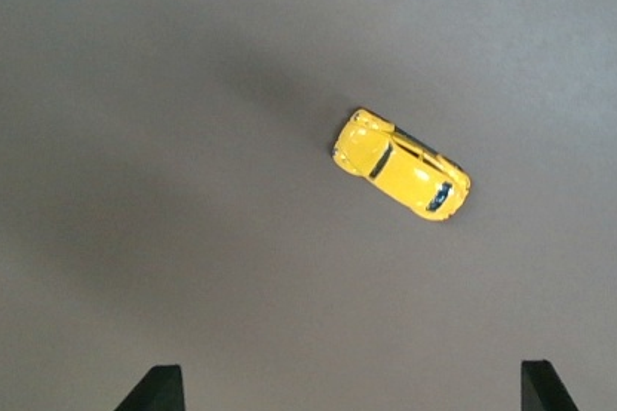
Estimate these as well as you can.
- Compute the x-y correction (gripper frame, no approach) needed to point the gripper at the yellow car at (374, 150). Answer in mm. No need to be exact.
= right by 1, then up by 39
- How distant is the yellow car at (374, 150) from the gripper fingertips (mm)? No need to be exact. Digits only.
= 245
